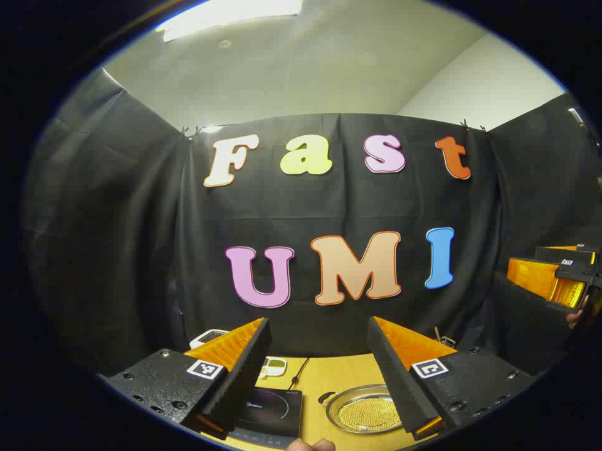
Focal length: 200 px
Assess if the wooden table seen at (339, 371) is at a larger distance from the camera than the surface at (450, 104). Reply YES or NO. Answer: NO
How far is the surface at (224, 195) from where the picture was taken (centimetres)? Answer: Maybe 89.0 centimetres.
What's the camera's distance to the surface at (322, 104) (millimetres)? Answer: About 1950 millimetres from the camera.
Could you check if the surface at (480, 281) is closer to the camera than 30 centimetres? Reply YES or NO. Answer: NO
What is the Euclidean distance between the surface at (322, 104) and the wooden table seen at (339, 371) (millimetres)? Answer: It's about 2647 millimetres.
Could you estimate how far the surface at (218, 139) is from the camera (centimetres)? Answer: The camera is 103.5 centimetres from the surface at (218, 139).
